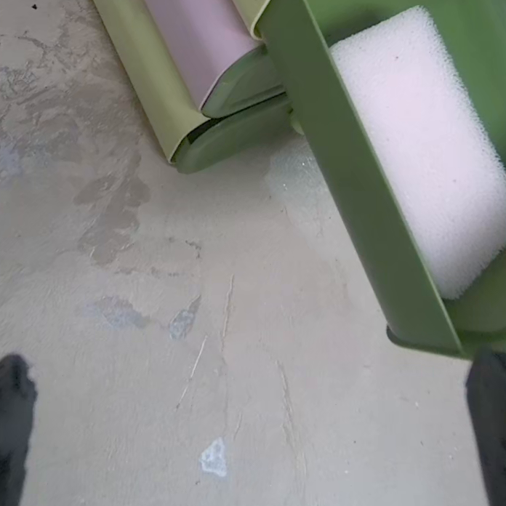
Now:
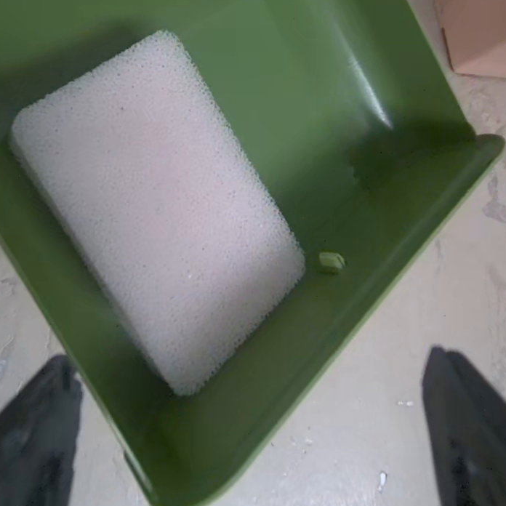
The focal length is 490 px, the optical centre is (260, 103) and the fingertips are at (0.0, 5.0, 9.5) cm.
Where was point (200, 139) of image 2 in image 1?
[448, 94]
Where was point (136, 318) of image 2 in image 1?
[412, 224]
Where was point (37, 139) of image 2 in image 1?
[348, 65]
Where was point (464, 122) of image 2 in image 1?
out of view
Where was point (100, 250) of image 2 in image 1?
[389, 162]
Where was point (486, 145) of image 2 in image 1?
out of view
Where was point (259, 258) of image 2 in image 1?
[492, 201]
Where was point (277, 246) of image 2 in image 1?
[504, 195]
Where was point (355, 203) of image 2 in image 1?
out of view
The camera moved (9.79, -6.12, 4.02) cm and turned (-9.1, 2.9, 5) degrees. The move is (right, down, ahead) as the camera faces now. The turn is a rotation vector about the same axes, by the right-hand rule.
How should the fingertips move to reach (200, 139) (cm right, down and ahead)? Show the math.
Match in image 1: (448, 94)
Lens distortion: small
Without the rotation = (448, 94) rotated by (9.1, -2.9, -5) degrees = (418, 1)
Parallax in x = 418 - 200 = 218 px
Pixels from centre = 418 - 260 = 158 px
Depth = (focal length × move right - pixels from centre × move ahead) / parallax = (490 × 9.79 - 158 × 4.02) / 218 = (4797.1 - 635.16) / 218 = 4161.94 / 218 = 19.1 cm
Right of the camera = (x - centre x) × depth / focal length = (200 - 260) × 19.1 / 490 = -2.3 cm
Down from the camera = (y - centre y) × depth / focal length = (139 - 103) × 19.1 / 490 = 1.4 cm
From the fingertips = (right, down, depth) - fingertips = (-2.3, 1.4, 19.1) - (0.0, 5.0, 9.5) = (-2.3, -3.6, 9.6) cm
Is that point where the fingertips would close? no
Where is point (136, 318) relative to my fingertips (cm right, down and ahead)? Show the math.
Match in image 1: (412, 224)
Lens distortion: small
Without the rotation = (412, 224) rotated by (9.1, -2.9, -5) degrees = (388, 131)
Parallax in x = 388 - 136 = 252 px
Pixels from centre = 388 - 260 = 128 px
Depth = (focal length × move right - pixels from centre × move ahead) / parallax = (490 × 9.79 - 128 × 4.02) / 252 = (4797.1 - 514.56) / 252 = 4282.54 / 252 = 17.0 cm
Right of the camera ≈ -4.3 cm
Down from the camera ≈ 7.0 cm
From the fingertips = (right, down, depth) - fingertips = (-4.3, 7.0, 17.0) - (0.0, 5.0, 9.5) = (-4.3, 2.0, 7.5) cm
Is that point where the fingertips would close? no
